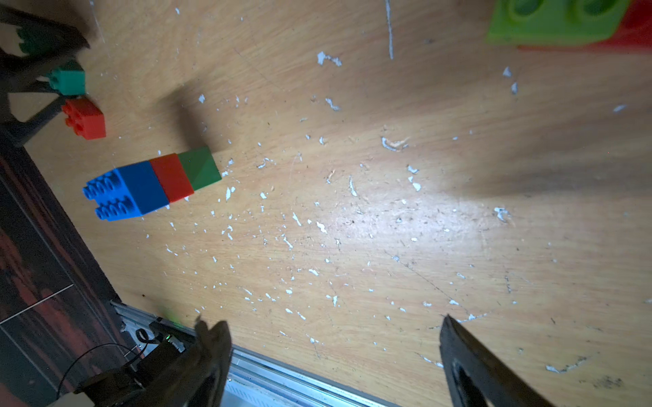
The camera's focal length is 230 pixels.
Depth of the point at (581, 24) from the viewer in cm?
6.4 cm
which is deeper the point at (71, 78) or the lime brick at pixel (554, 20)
the point at (71, 78)
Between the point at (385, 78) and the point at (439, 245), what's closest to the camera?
the point at (385, 78)
